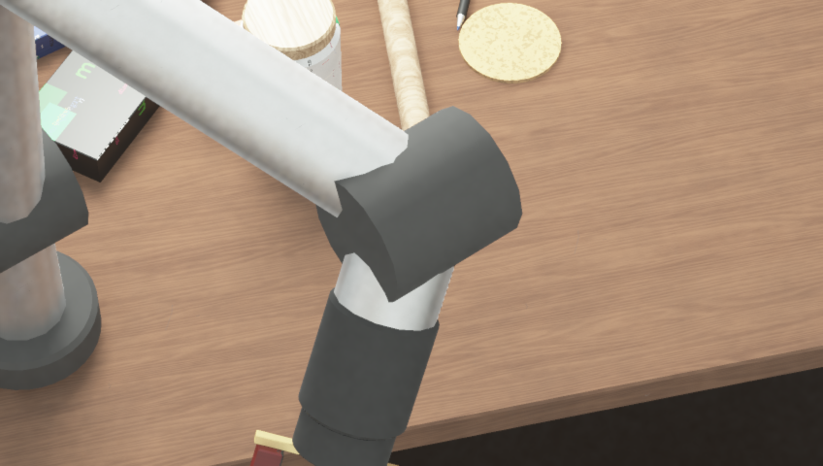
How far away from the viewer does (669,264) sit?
1.903m

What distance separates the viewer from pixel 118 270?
1.896 metres

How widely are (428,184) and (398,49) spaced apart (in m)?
0.570

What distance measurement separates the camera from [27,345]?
1812 millimetres

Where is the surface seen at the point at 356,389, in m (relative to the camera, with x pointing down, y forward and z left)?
(0.097, 1.492, 0.034)

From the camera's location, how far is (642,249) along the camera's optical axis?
1911 mm

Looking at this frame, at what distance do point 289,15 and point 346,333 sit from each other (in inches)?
17.64

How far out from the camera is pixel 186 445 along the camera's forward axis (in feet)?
5.909

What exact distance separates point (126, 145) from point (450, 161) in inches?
22.55

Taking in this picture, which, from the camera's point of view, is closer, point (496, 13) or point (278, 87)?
point (278, 87)

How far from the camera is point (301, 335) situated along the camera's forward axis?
1.861 m

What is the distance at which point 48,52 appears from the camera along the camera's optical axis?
202.7 cm

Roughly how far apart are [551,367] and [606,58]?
31.6cm

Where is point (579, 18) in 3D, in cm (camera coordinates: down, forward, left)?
(-18.2, 205.6, -14.3)

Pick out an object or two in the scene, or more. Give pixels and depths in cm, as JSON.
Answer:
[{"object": "box", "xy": [91, 116], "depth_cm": 195.0}]

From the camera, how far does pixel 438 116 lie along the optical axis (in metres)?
1.484

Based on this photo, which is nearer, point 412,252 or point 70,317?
point 412,252

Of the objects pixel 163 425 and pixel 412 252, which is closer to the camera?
pixel 412 252
